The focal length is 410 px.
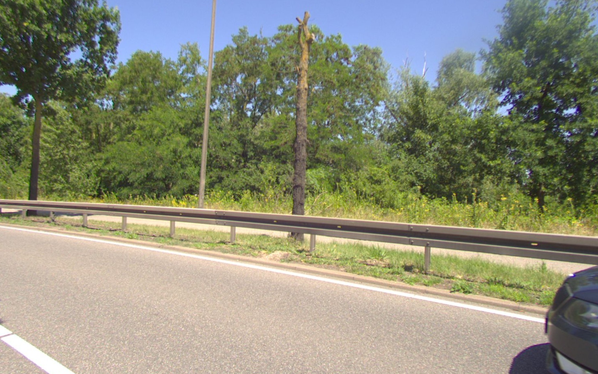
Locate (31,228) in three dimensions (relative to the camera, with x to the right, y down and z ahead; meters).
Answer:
(-7.98, 1.21, 11.52)

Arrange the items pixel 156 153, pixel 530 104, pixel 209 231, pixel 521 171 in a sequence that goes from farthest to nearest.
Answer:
pixel 156 153 > pixel 530 104 > pixel 521 171 > pixel 209 231

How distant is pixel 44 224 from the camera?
12333 millimetres

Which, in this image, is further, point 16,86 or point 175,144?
point 175,144

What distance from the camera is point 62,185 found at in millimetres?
27276

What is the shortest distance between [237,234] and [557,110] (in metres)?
14.5

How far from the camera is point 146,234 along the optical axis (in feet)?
32.8

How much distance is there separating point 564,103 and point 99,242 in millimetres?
17131

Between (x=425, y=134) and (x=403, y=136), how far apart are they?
1.42m

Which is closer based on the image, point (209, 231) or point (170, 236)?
point (170, 236)

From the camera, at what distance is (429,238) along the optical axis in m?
5.70

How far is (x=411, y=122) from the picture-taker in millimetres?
27139

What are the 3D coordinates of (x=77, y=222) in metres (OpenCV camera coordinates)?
(-7.67, 1.20, 13.52)

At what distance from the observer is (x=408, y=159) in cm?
2323

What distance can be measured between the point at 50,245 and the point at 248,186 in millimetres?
15476

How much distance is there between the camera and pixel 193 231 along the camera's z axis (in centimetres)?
1088

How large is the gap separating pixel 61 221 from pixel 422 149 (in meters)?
20.2

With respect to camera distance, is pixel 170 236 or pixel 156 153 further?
pixel 156 153

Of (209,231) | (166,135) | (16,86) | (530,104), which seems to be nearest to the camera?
(209,231)

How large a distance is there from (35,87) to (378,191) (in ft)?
44.8

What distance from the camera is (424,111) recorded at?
973 inches

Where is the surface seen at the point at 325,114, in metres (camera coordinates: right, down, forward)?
(1.47, -3.95, 22.84)

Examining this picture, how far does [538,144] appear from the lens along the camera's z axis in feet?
55.4
